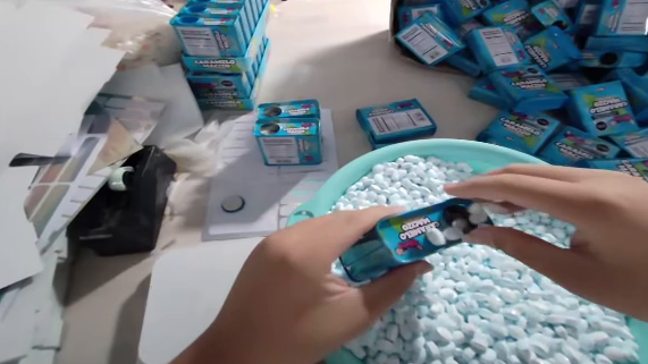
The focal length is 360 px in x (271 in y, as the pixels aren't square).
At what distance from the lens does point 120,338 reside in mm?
421

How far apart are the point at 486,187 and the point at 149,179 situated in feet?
1.268

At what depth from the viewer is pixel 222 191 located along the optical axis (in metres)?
0.491

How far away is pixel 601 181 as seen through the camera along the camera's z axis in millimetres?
161

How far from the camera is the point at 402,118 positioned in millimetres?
505

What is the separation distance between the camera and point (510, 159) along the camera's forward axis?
413 millimetres

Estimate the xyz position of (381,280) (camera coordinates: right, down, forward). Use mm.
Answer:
(35, 73, 235)

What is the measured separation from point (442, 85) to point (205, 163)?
42.0cm

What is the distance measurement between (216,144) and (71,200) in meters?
0.187

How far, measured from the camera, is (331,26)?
0.781 metres

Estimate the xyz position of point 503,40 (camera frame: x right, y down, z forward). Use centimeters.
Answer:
(29.3, -29.9, 52.0)

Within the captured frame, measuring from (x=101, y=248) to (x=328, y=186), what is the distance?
26.4cm

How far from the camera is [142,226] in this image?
435 millimetres

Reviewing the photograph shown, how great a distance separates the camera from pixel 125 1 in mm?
514

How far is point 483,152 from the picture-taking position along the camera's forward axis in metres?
0.410

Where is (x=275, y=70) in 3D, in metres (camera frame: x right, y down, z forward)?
(-0.088, -0.266, 0.618)

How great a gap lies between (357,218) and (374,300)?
6.1 cm

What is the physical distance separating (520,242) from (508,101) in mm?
406
